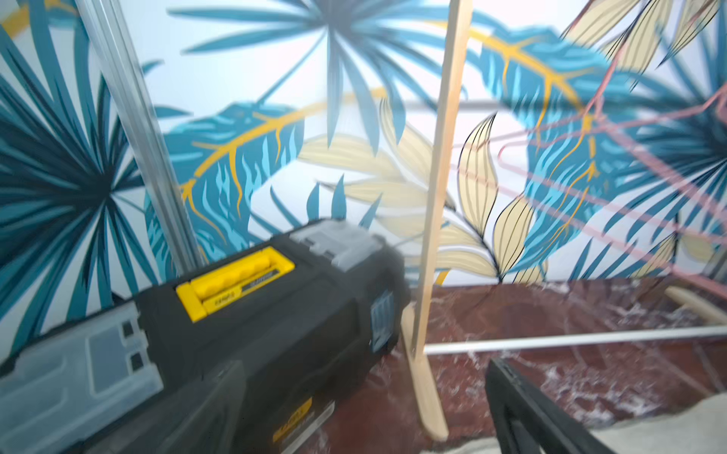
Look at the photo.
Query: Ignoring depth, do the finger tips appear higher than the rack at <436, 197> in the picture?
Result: No.
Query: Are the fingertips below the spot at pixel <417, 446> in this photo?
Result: No.
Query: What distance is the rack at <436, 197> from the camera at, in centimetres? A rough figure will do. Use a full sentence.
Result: Relative to the camera, the rack at <436, 197> sits at a depth of 29 centimetres.
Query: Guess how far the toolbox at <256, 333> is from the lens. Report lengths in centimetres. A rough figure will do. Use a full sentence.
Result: The estimated depth of the toolbox at <256, 333> from the camera is 24 centimetres.
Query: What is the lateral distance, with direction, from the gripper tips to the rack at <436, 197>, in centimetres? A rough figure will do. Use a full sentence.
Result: With respect to the gripper tips, the lateral displacement of the rack at <436, 197> is 8 centimetres right.
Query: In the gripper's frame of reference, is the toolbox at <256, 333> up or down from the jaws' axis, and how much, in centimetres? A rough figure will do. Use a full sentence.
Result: The up/down offset of the toolbox at <256, 333> from the tool axis, in the gripper's frame, is 11 centimetres down.
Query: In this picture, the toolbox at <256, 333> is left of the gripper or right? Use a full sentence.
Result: The toolbox at <256, 333> is positioned to the gripper's left.
